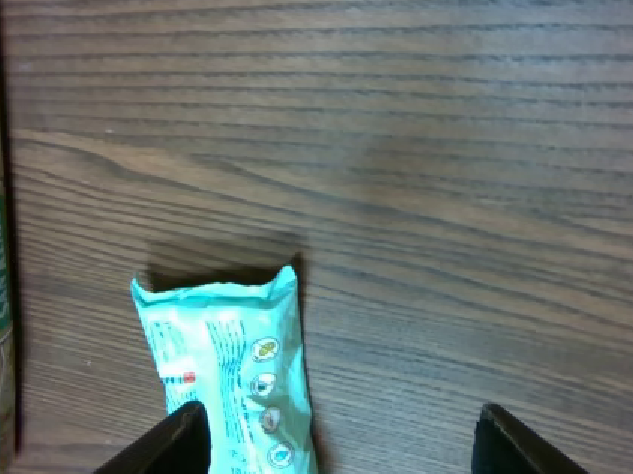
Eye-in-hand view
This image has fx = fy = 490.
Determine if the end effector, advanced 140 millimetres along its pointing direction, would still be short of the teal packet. no
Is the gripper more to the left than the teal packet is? no
